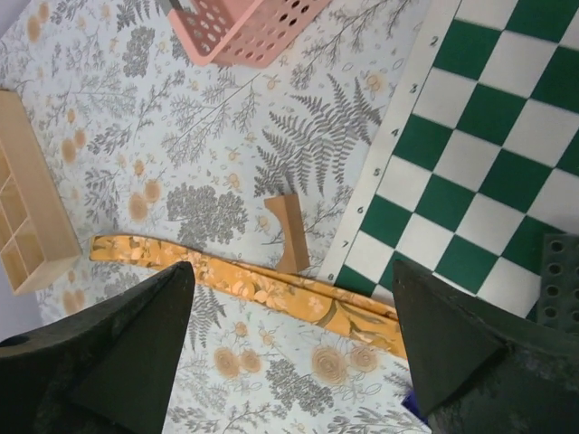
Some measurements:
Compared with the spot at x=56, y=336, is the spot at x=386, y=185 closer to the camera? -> no
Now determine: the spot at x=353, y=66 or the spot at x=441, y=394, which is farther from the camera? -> spot at x=353, y=66
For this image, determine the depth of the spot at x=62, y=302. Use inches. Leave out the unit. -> 27.2
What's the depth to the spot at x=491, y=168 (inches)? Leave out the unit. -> 11.5
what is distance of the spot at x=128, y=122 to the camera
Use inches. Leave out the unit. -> 20.5
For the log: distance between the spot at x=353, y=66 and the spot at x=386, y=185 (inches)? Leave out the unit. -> 4.3
